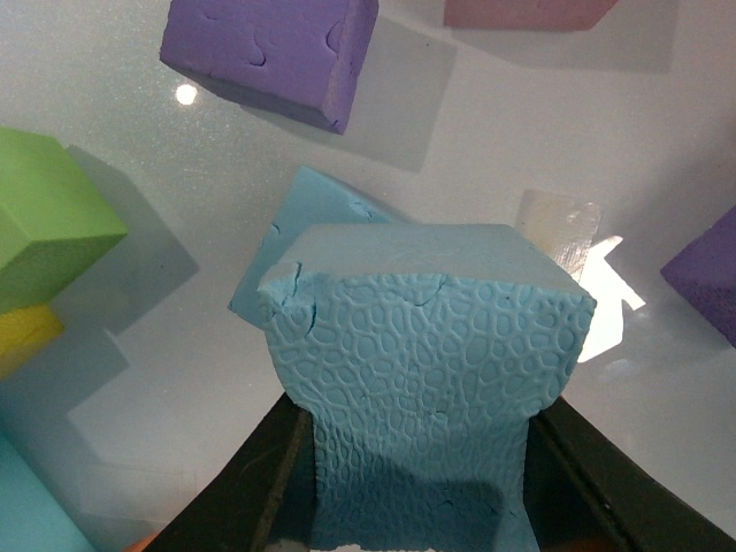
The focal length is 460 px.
I want the depth gap: how far behind the spot at (564, 312) is the spot at (102, 375) in m? Digits only.
0.171
Need depth of the spot at (703, 77) from the camera. In m, please. Digits only.
0.202
Let me know the depth of the spot at (31, 61). In m, please. Digits only.
0.221
I need to know which of the spot at (484, 267) and the spot at (139, 285) is farther from the camera.
spot at (139, 285)
does the spot at (336, 104) exceed 0.08 m in distance from the camera
Yes
Distance between the spot at (139, 285) and the spot at (703, 77) please
In m, please. Digits only.
0.284
Roughly how far is the spot at (31, 61) from the spot at (102, 375) in the actual scene in m? Digits only.
0.161
